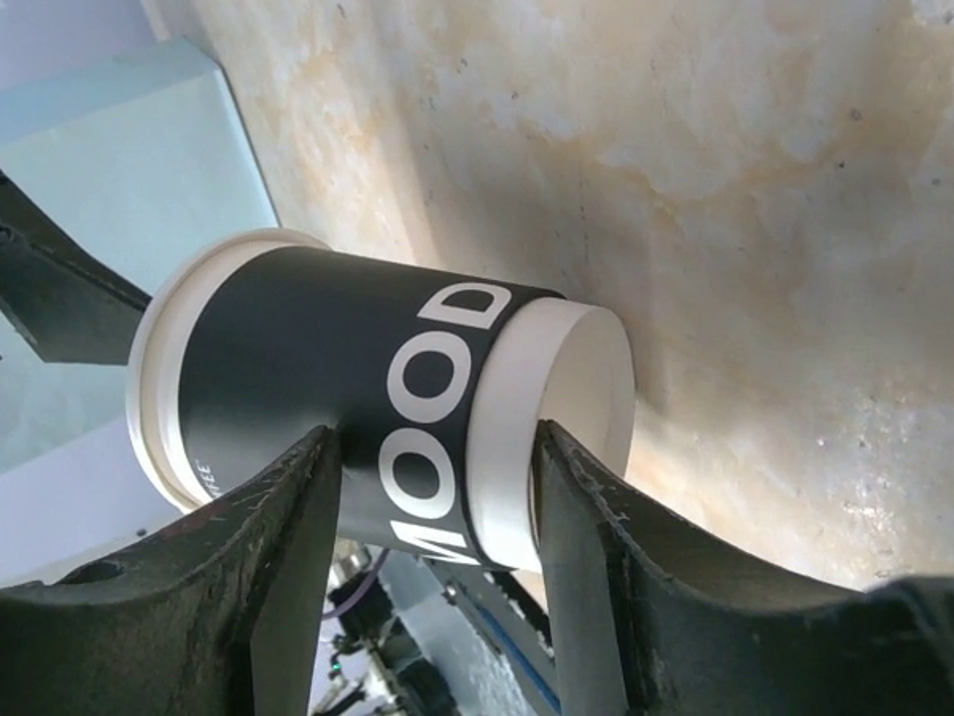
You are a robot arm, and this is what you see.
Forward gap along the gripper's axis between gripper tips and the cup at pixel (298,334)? ~2.1 centimetres.
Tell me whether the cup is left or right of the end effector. Left.
